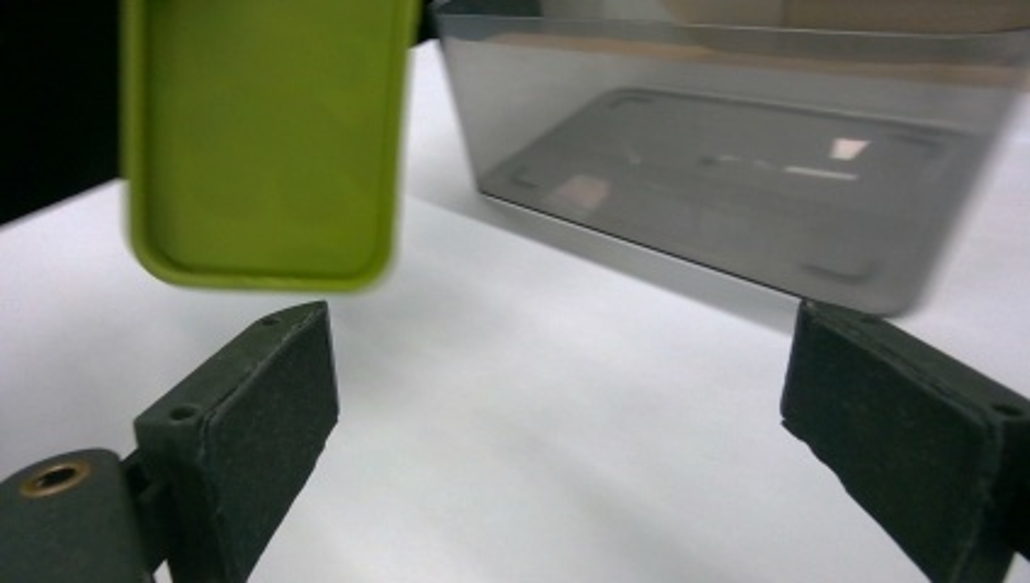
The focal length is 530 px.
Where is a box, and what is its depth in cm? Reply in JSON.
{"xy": [766, 146], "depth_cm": 17.6}
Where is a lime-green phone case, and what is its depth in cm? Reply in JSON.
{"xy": [263, 103], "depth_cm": 15.1}
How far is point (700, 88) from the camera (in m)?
0.179
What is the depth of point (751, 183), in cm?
18.7
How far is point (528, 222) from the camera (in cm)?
27.6
